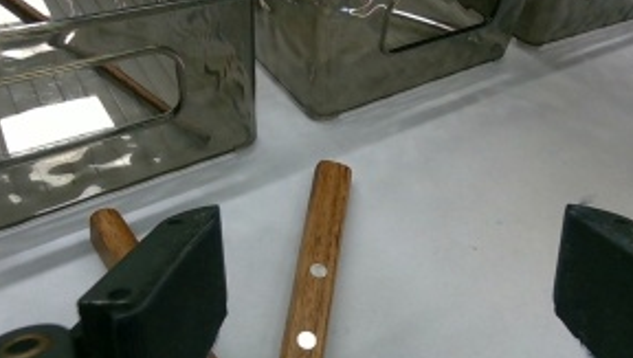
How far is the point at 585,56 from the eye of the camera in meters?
0.320

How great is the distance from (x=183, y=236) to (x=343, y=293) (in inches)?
4.08

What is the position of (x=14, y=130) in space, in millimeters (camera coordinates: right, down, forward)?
(-136, -22, 226)

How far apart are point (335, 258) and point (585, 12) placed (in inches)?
10.62

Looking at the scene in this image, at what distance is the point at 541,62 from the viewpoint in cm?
30.8

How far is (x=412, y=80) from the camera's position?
0.264 m

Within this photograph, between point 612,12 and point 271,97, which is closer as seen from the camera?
point 271,97

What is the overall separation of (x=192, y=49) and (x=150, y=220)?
70 millimetres

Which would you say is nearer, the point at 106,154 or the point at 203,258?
the point at 203,258

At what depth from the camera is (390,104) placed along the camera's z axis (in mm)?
263

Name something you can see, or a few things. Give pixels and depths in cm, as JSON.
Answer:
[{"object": "wooden-handled knife", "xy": [311, 286], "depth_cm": 16.4}]

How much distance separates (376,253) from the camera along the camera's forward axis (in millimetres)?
192

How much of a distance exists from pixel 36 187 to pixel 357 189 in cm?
12.5

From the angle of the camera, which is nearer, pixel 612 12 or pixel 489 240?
pixel 489 240

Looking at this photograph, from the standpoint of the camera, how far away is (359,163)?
228 mm

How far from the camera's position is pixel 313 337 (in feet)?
0.491

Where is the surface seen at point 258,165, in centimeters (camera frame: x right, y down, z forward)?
(-2.6, -0.6, 22.3)

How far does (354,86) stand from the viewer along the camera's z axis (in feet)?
0.794
